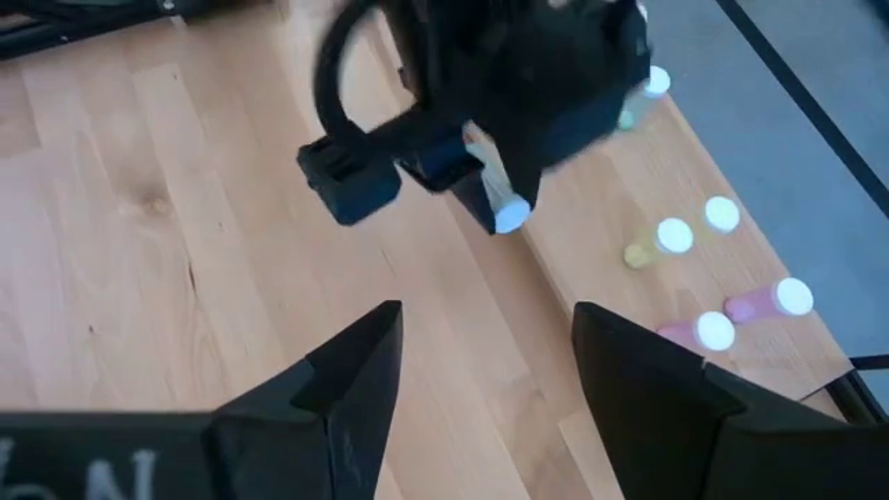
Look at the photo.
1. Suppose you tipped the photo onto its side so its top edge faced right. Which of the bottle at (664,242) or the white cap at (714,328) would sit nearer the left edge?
The white cap.
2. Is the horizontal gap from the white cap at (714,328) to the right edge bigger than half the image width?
No.
